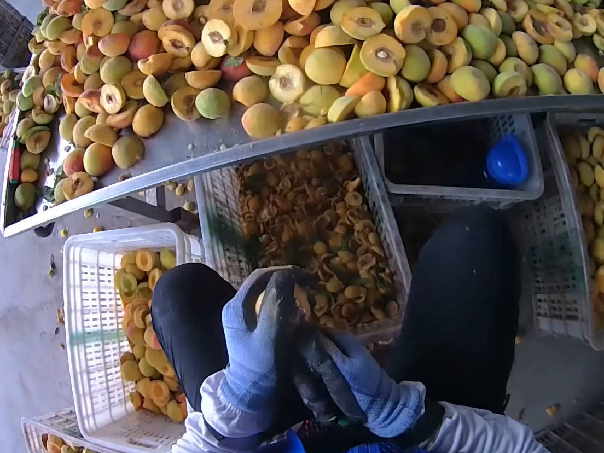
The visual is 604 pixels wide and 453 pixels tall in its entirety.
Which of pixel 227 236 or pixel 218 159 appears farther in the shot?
pixel 227 236

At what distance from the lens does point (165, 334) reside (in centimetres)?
42.4

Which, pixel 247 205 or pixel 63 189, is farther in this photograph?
pixel 247 205

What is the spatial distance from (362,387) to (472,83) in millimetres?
427

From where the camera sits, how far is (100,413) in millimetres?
688

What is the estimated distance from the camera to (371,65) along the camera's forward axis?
0.421 m

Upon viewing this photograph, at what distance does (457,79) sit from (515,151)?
0.238 m

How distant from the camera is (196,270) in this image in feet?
1.506

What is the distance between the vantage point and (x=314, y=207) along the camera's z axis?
0.818 meters

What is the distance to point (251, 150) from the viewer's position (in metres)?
0.456

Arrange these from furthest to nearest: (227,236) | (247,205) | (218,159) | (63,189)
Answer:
(247,205), (227,236), (63,189), (218,159)

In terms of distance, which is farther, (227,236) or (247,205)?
(247,205)

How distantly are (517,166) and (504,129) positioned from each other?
0.661 feet

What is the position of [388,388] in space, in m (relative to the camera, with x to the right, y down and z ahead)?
(0.080, 0.145, 0.272)

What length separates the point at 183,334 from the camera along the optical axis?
420mm

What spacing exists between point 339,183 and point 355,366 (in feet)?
2.044

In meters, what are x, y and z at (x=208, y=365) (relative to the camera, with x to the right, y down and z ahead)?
(-0.126, 0.188, 0.416)

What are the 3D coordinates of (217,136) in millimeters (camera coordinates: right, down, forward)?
(-138, -148, 526)

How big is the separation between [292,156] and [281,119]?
1.351 feet

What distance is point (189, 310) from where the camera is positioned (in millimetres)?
434

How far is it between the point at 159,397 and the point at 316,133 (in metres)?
0.813

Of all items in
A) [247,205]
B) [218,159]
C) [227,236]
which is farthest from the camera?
[247,205]

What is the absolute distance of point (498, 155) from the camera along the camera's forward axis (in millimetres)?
587
